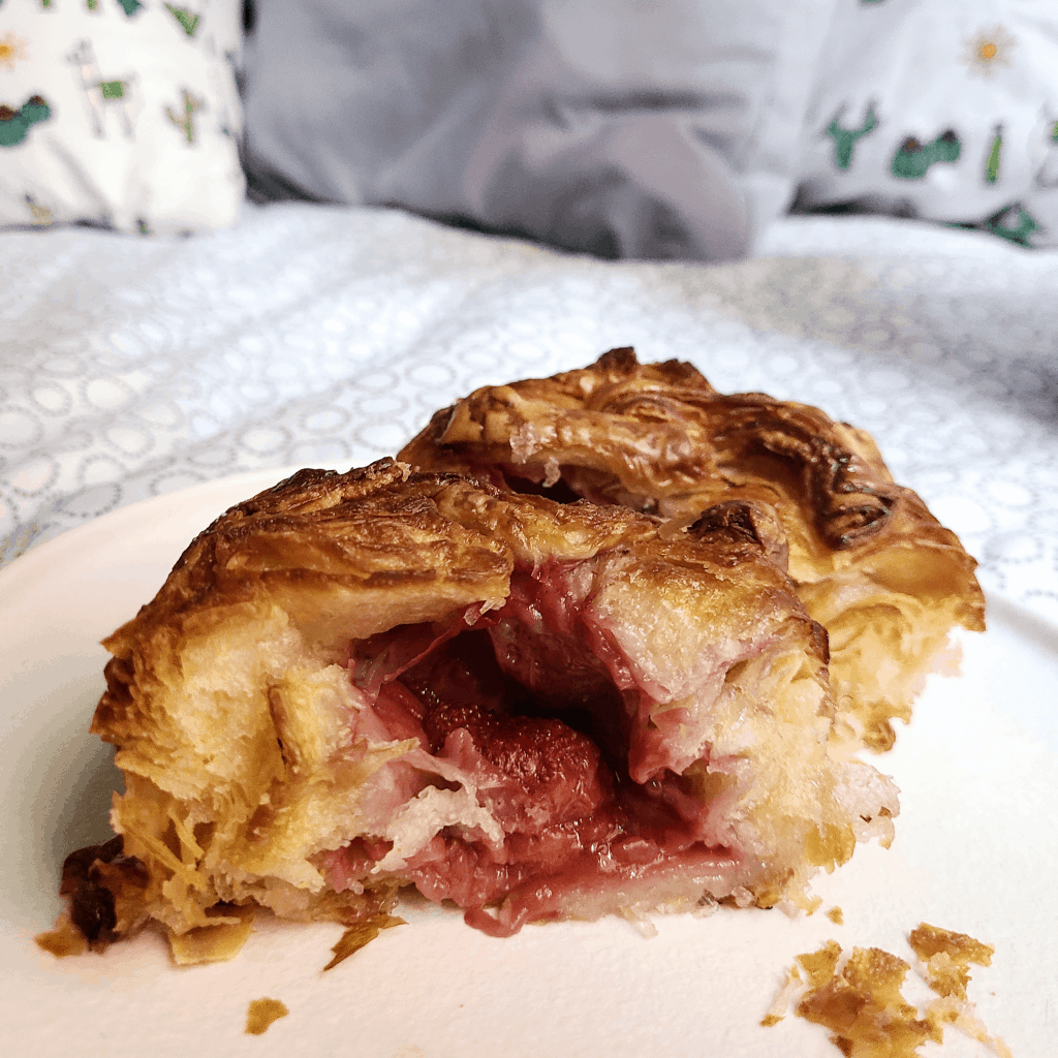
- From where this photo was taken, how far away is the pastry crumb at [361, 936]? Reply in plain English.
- The distance from the camera to the pastry crumb at [361, 936] comes out to 17.8 cm.
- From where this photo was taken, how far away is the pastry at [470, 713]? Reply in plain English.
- The distance from the camera to the pastry at [470, 713] comes out to 19.3 cm.
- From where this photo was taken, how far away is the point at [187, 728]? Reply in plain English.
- The distance from the camera to the point at [187, 728] comes out to 17.4 cm.
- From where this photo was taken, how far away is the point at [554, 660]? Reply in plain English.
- The distance from the camera to the point at [554, 660] comes out to 19.1 cm.
